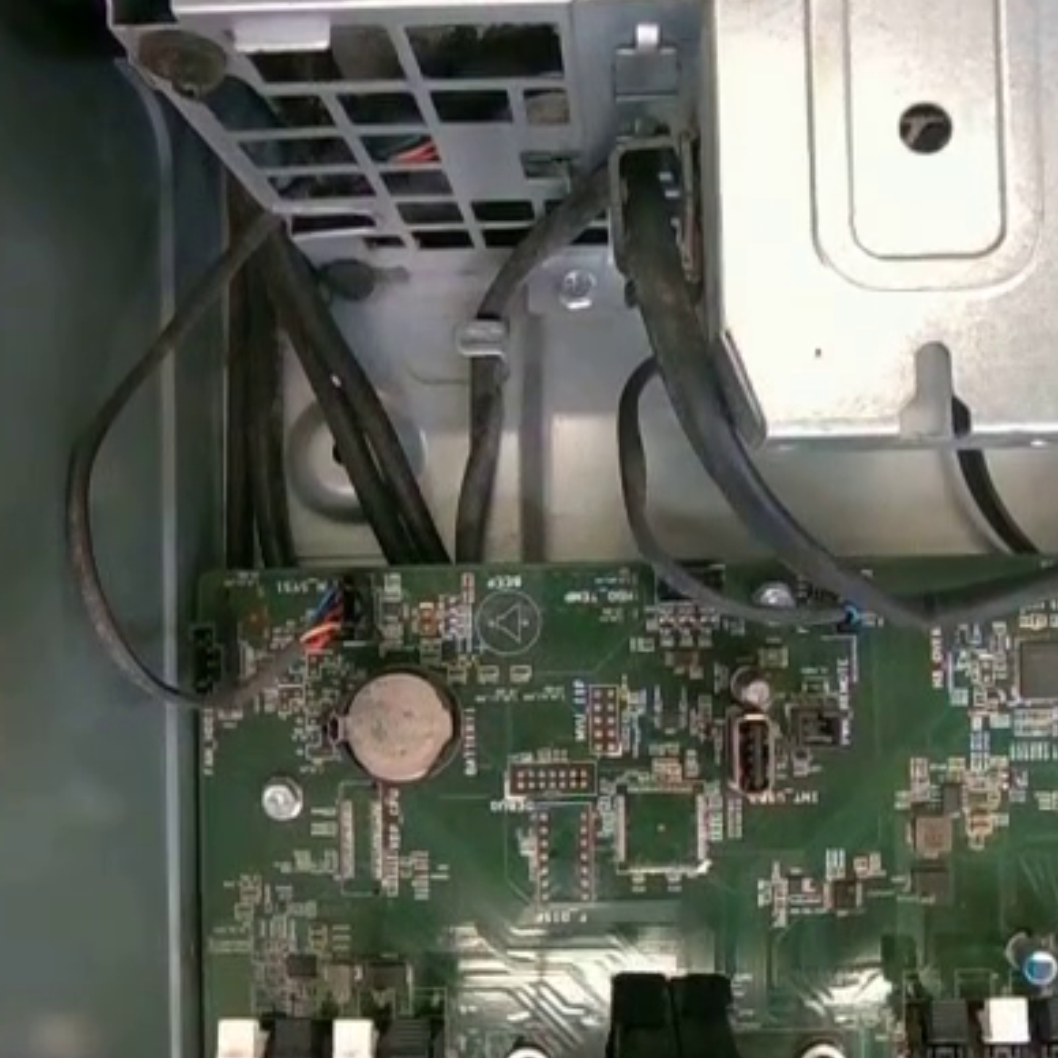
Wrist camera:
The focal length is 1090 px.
Prompt: Could a parallel gripper set to 10 mm close around the coin battery? Write 1 for yes and 0 for no.
Response: 0

Prompt: Do you think the coin battery or the grey drive cage is closer to the camera?
Response: The grey drive cage.

